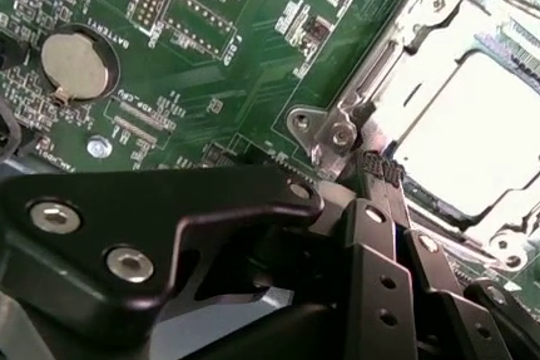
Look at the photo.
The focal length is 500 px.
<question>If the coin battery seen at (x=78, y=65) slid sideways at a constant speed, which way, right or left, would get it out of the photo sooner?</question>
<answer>left</answer>
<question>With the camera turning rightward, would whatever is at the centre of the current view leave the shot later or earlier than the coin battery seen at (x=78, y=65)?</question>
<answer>later</answer>
